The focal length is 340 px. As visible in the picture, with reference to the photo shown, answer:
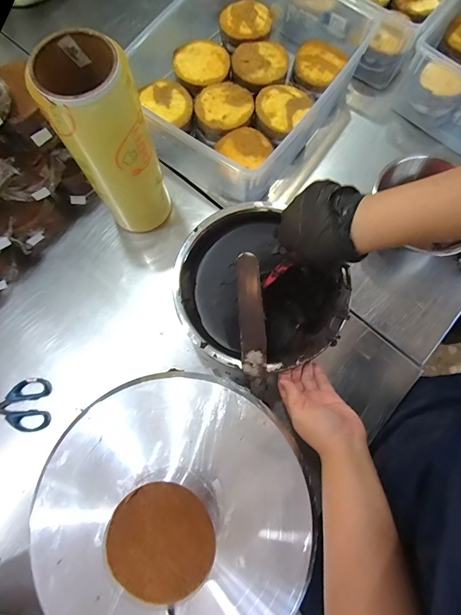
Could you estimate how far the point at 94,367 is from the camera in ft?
1.73

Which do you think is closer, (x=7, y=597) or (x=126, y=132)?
(x=126, y=132)

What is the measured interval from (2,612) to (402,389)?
609 mm

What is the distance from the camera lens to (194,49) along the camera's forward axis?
57.5cm

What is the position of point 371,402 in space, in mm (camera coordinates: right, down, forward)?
(211, 142, 511)

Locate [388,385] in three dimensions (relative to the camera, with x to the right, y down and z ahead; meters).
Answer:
(0.237, 0.117, 0.516)

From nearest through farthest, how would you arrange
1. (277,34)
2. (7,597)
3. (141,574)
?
(141,574) → (7,597) → (277,34)

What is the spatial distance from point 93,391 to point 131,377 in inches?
2.41

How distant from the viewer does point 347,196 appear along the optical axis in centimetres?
32.1

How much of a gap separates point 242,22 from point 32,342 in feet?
2.07

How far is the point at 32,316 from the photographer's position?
0.53m

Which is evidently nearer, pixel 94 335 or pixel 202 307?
pixel 202 307

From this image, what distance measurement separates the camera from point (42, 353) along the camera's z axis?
52.1 centimetres

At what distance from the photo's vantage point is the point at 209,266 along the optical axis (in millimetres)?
491

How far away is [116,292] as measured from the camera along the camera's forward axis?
550 mm

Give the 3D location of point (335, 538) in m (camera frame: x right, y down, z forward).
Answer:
(0.095, 0.209, 0.309)

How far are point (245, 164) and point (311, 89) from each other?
0.671 ft

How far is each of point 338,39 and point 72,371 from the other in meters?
0.72

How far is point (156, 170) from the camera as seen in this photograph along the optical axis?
50.1 centimetres

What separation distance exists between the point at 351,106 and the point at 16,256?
0.64m

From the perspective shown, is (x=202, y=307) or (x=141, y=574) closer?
(x=141, y=574)

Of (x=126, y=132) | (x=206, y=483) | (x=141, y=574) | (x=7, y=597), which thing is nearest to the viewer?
(x=141, y=574)

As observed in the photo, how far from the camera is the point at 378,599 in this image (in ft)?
0.87
